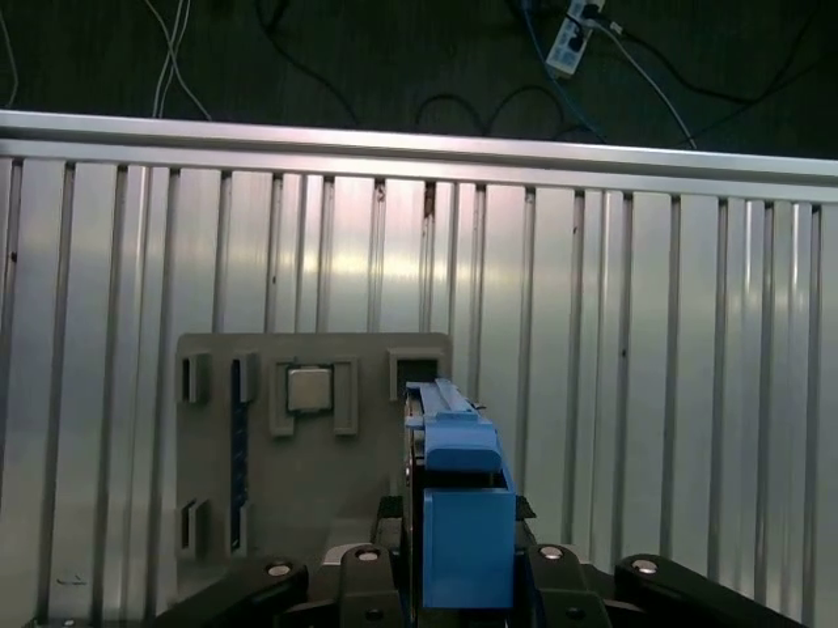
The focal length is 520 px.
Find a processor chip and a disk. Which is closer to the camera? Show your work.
Processor chip: at (310, 387), depth ≈ 38.5 cm
Disk: at (461, 512), depth ≈ 11.6 cm
Comparison: 11.6 < 38.5
Answer: disk
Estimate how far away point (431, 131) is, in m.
1.259
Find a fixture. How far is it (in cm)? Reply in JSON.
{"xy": [224, 525], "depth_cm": 38.2}
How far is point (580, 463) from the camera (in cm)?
40.9
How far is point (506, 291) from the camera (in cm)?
41.2
